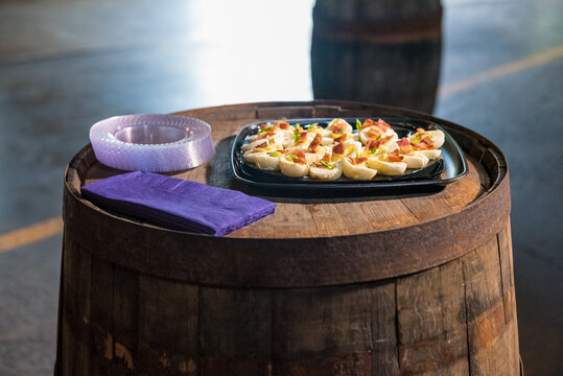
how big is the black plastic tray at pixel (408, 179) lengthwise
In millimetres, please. The longest visible dimension of the black plastic tray at pixel (408, 179) is 300mm.
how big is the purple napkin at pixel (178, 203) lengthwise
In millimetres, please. The longest visible dimension of the purple napkin at pixel (178, 203) is 227mm.
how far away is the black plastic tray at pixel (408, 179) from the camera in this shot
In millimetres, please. The distance from the camera to the black plastic tray at pixel (408, 179) is 1263mm.
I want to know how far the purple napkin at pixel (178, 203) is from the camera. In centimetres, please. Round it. Seen from the camera, the purple napkin at pixel (178, 203) lies at a depth of 119cm.
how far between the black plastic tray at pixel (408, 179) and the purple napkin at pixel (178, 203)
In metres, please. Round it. The distance of the black plastic tray at pixel (408, 179) from the purple napkin at pixel (178, 203) is about 0.29m.
